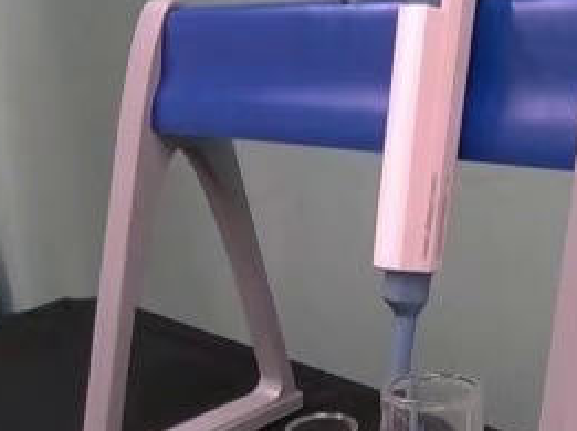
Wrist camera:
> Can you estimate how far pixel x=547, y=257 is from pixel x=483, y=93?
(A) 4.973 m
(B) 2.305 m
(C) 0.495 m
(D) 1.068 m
C
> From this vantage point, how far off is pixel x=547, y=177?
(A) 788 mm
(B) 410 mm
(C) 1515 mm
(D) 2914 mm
A
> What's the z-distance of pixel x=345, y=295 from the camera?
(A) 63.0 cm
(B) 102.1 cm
B
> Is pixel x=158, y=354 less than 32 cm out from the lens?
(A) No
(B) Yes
A
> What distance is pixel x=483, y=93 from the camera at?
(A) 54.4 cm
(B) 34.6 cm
B
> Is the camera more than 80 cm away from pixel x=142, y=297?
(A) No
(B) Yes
B
